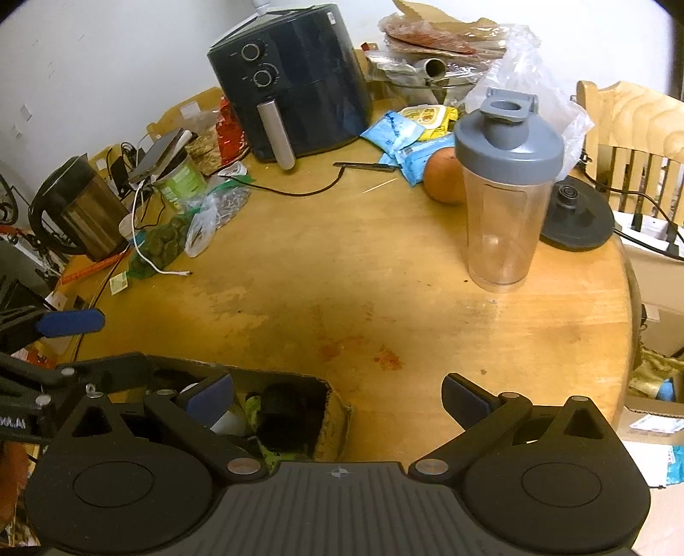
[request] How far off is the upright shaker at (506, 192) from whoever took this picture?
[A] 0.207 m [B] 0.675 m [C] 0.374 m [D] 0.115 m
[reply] [A] 0.207 m
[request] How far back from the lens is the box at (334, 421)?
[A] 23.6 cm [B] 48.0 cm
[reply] [A] 23.6 cm
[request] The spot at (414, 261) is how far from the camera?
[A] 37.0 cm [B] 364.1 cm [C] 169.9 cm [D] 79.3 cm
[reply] [A] 37.0 cm
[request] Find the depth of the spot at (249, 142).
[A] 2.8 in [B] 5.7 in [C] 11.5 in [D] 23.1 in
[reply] [D] 23.1 in
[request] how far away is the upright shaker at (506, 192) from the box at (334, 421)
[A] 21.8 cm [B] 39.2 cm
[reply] [A] 21.8 cm
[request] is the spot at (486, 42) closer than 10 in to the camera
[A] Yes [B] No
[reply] [B] No
